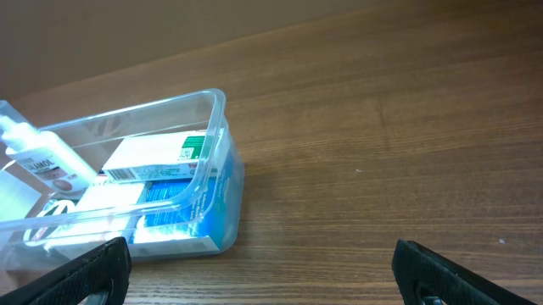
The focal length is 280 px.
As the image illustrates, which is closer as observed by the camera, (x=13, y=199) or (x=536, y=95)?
(x=536, y=95)

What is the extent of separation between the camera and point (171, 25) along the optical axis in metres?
0.567

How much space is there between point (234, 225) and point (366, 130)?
18.0 cm

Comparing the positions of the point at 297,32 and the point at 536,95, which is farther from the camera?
the point at 297,32

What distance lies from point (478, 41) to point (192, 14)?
48.9cm

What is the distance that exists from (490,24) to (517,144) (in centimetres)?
23.5

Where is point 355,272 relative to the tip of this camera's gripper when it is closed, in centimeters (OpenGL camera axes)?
(6.8, -6.0, -12.0)

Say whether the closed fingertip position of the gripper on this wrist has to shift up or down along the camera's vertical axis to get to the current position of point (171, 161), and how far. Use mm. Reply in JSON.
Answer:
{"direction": "up", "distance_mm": 26}

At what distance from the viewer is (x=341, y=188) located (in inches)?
10.64

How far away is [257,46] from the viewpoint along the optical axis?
53.9 centimetres

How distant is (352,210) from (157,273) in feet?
0.632

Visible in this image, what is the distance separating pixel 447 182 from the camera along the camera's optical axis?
245 mm

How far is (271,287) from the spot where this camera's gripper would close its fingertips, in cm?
15.0

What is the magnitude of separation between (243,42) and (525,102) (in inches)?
18.14

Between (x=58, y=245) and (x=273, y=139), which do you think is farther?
(x=273, y=139)

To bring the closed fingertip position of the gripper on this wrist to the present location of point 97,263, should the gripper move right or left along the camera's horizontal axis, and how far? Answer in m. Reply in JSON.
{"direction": "left", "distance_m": 0.047}

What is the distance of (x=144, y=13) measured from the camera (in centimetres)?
55.3

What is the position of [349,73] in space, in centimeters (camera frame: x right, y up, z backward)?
(11.6, 11.3, -39.8)

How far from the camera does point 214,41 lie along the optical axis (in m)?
0.584

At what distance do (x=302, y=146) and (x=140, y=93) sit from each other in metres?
0.374

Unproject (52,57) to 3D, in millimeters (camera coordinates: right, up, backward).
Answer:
(-512, 223, -643)

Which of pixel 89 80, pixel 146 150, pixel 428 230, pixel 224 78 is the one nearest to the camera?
pixel 428 230

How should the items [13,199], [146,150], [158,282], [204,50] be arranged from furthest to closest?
[204,50], [13,199], [146,150], [158,282]

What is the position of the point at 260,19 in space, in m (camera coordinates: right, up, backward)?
(-0.018, 0.262, -0.545)

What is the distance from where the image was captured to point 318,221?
0.828 ft

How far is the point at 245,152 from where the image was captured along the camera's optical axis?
34.2 centimetres

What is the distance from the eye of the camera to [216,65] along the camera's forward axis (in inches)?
20.76
